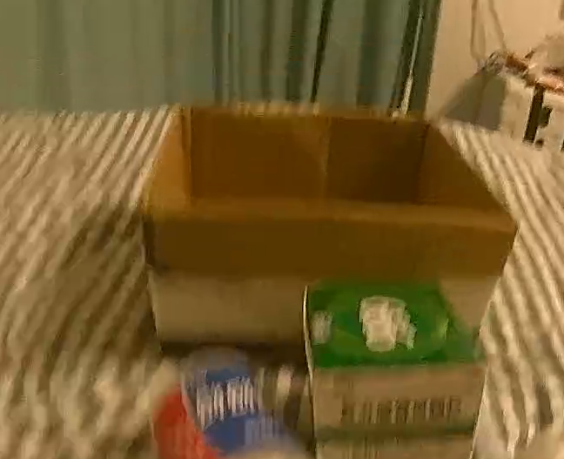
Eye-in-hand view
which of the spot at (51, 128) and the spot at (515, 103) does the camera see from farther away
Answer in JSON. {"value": "spot at (515, 103)"}
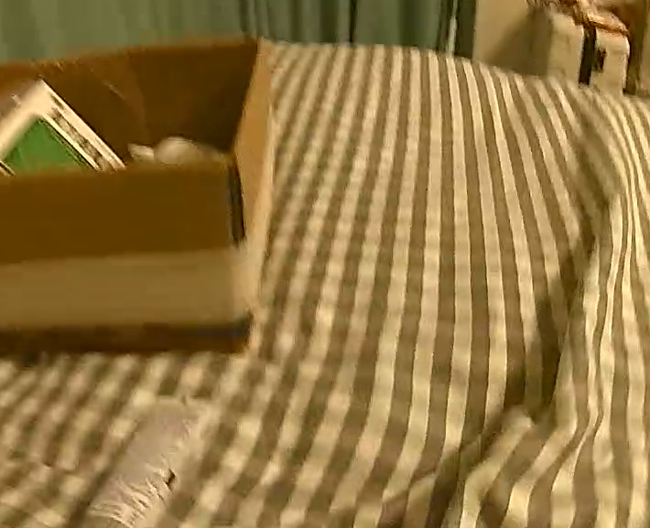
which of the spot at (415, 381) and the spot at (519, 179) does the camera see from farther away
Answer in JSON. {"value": "spot at (519, 179)"}
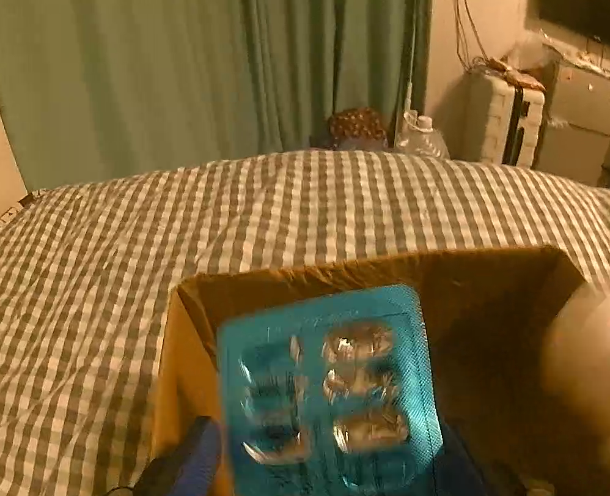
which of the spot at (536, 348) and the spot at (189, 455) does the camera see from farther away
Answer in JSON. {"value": "spot at (536, 348)"}
